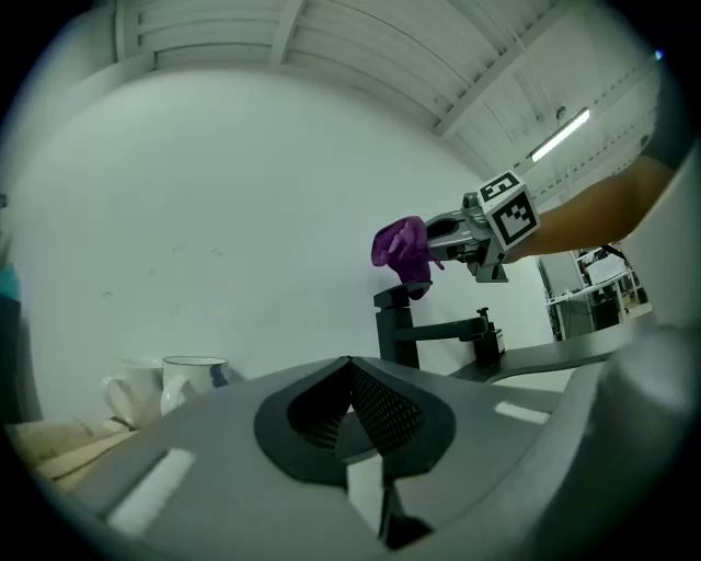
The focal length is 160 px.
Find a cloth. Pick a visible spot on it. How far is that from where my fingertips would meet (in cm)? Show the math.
Where the fingertips would meet: pixel (362, 354), depth: about 11.0 cm
Cloth: pixel (400, 245), depth: about 23.1 cm
Forward = object depth - fingertip depth = 23.1 - 11.0 = 12.1 cm
Right of the fingertips: about 6.3 cm
Down from the fingertips: about -10.0 cm
Total distance = sqrt(forward^2 + right^2 + down^2) = sqrt(12.1^2 + 6.3^2 + (-10.0)^2) = 16.9 cm
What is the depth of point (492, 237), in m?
0.171
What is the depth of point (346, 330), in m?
0.270
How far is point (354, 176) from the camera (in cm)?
42.2
